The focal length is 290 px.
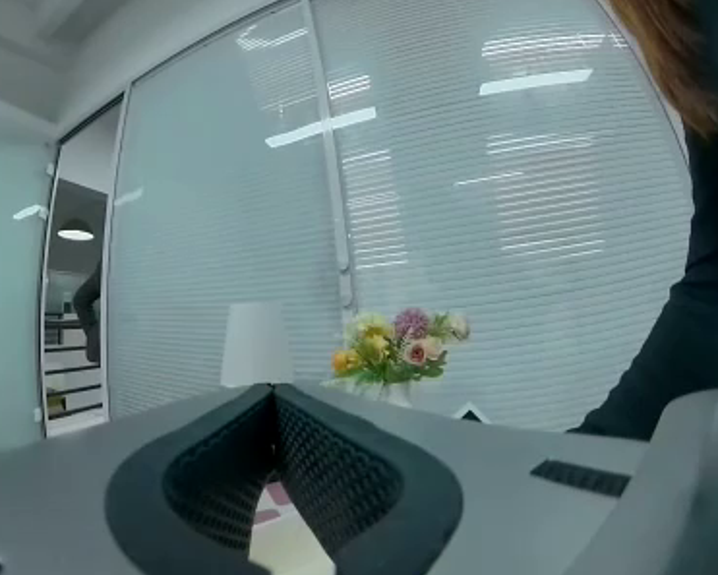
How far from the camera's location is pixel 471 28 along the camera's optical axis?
0.783 m

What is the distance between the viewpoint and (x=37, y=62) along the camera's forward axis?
3.125ft

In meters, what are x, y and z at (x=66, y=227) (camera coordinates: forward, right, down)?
(1.381, -2.049, -0.380)

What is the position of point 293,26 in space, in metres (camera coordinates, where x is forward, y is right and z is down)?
(0.901, -0.196, -1.058)

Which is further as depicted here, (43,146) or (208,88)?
(43,146)

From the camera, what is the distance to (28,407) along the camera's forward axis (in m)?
1.071

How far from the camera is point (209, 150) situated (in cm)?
94.3

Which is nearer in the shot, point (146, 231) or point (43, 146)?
point (146, 231)

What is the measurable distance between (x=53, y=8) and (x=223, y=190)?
244.2 centimetres

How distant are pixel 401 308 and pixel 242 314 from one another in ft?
1.365

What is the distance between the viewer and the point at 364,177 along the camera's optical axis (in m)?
0.830

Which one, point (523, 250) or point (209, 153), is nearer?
point (523, 250)

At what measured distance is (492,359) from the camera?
29.72 inches

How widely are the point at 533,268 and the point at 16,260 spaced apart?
2578 mm

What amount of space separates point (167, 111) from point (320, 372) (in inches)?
51.71

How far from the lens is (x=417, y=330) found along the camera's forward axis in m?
0.550

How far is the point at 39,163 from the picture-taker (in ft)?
3.710

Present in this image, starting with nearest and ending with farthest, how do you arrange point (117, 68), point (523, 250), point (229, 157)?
point (523, 250)
point (229, 157)
point (117, 68)

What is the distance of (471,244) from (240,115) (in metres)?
0.909

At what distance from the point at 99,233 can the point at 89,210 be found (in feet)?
0.750

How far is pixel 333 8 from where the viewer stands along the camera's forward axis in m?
0.871

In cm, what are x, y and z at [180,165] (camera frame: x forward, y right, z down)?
(96.5, -70.2, -49.5)

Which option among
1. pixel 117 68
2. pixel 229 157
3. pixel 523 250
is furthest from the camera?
pixel 117 68
